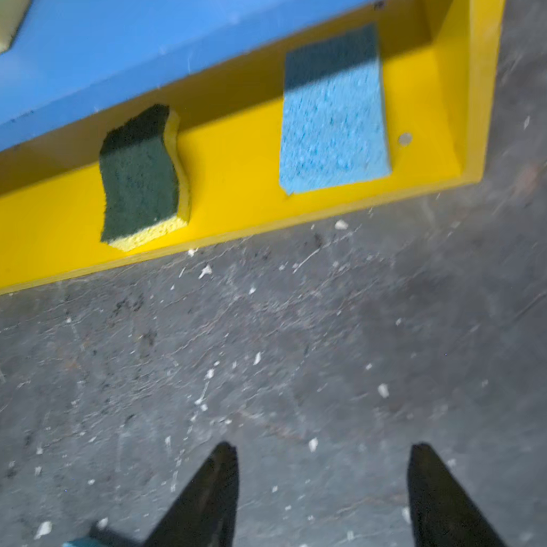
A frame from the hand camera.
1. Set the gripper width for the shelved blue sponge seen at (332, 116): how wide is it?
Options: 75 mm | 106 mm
75 mm
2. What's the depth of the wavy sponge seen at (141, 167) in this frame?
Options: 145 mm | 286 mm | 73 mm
286 mm
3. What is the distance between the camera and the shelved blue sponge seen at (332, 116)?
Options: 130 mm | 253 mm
253 mm
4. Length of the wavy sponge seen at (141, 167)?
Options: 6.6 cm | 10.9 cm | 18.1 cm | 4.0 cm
10.9 cm
